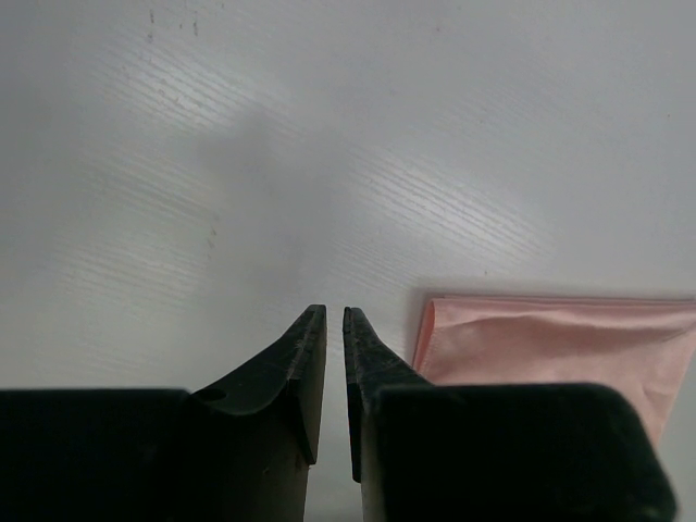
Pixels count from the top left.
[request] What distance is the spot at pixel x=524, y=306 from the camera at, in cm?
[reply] 30.4 cm
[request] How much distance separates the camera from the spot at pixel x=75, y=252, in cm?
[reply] 23.0 cm
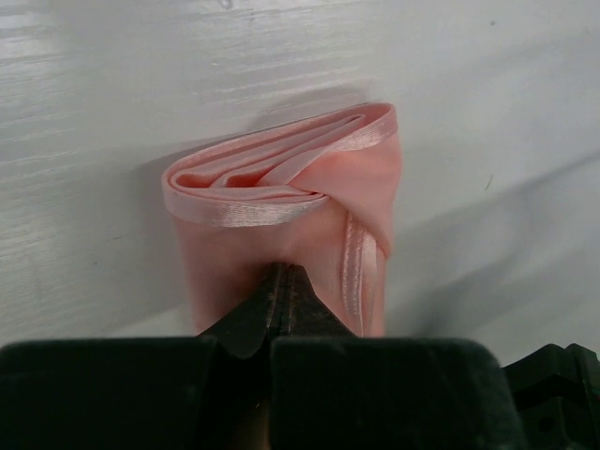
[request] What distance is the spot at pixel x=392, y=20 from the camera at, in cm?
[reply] 12.8 cm
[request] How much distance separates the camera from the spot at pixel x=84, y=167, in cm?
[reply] 10.8 cm
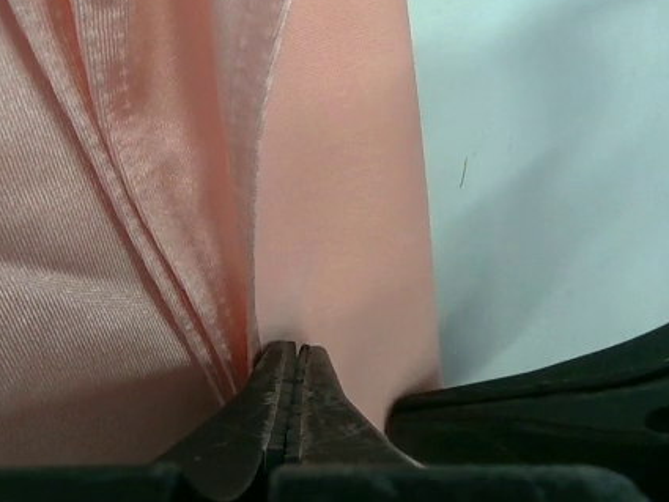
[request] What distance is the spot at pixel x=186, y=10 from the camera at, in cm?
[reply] 11.2 cm
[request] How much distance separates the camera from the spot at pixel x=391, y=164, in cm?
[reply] 15.9 cm
